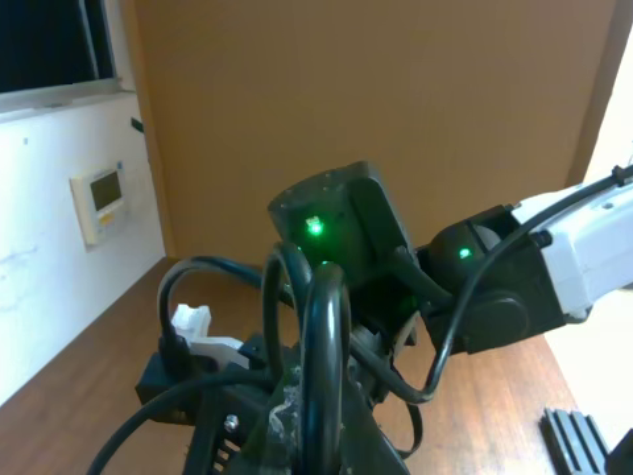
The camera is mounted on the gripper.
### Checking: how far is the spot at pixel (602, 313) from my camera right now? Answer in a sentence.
The spot at pixel (602, 313) is at a depth of 221 cm.

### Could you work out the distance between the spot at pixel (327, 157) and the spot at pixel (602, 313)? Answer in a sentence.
Taking depth into account, the spot at pixel (327, 157) and the spot at pixel (602, 313) are 208 cm apart.

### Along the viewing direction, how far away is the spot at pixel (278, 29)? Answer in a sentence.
The distance between the lens and the spot at pixel (278, 29) is 78 cm.

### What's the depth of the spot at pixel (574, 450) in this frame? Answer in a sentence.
The distance from the camera to the spot at pixel (574, 450) is 51 cm.

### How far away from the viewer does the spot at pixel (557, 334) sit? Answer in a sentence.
The distance from the camera to the spot at pixel (557, 334) is 205 cm.

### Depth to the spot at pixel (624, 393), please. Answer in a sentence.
Relative to the camera, the spot at pixel (624, 393) sits at a depth of 170 cm.

